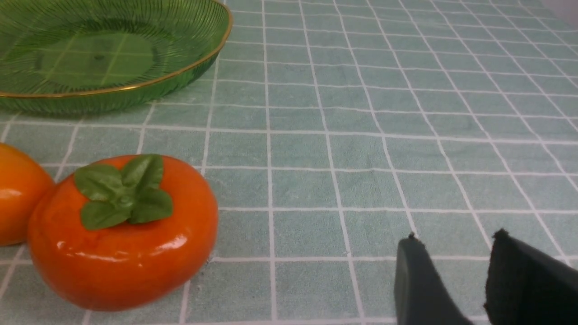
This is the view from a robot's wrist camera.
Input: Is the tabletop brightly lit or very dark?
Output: Brightly lit
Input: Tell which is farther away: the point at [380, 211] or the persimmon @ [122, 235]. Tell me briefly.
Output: The point at [380, 211] is deeper.
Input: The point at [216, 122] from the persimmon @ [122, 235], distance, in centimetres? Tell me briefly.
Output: Around 16.6 cm, point to point.
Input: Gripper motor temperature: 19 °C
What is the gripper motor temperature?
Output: The gripper motor temperature is 19 °C.
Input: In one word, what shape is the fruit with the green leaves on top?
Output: Round
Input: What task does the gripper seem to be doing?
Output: It seems to be moving fruit on a table, perhaps to or from the green dish.
